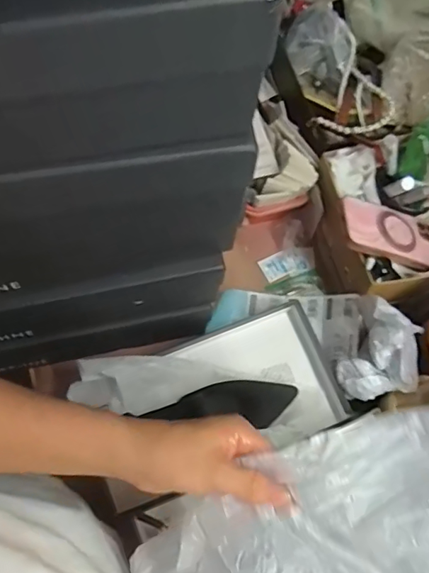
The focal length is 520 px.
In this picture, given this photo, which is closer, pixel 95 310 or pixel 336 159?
pixel 95 310

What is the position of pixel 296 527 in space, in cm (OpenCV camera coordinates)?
(6.0, 17.7, 35.8)

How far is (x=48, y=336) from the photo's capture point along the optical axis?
0.568 m

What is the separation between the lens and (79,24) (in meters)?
0.248

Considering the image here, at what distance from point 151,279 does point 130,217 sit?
133mm

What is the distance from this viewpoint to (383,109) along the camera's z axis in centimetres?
69.7

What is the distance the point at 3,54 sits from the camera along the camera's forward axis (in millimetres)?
251

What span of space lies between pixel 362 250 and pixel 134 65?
1.320ft

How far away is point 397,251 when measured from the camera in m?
0.617

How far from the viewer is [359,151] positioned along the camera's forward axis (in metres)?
0.672

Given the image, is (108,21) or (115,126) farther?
(115,126)

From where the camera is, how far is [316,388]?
2.097 ft

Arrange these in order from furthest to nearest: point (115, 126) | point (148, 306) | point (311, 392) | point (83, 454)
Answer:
point (311, 392), point (148, 306), point (83, 454), point (115, 126)

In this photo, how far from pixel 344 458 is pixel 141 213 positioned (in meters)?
0.228

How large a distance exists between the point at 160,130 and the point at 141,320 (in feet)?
1.003

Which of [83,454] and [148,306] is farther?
[148,306]

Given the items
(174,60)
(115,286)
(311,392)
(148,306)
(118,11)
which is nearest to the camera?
(118,11)

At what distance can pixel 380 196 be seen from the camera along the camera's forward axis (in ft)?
2.196

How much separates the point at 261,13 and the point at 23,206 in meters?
0.181

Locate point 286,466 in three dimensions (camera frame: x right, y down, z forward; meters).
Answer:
(0.051, 0.130, 0.357)

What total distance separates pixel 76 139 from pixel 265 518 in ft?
0.926

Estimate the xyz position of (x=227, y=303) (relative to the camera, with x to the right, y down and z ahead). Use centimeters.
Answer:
(1.6, 2.8, 68.3)

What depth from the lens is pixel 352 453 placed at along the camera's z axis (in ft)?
1.179
